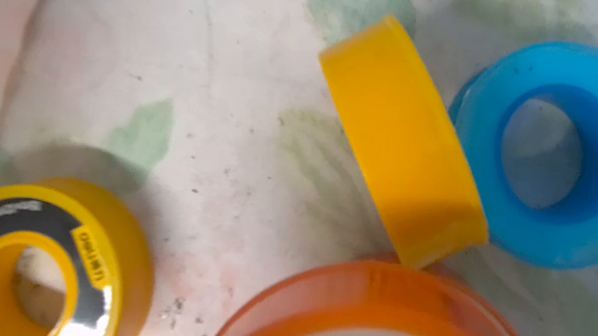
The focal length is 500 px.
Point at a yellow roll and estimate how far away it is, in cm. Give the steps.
Pixel: (401, 143)
Opposite edges: (357, 162), (452, 123)
Span in pixels = √((452 − 357)² + (162 − 123)²) = 103 px
Actual span ≈ 2.3 cm
Depth = focal length × actual span ÷ span in pixels = 500 × 2.3 ÷ 103 = 11.2 cm
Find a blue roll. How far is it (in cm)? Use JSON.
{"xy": [560, 155], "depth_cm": 15.1}
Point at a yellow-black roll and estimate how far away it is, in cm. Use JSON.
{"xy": [33, 294], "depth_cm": 14.9}
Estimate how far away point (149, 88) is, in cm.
15.3
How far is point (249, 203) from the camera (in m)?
0.151
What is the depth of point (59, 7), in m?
0.155
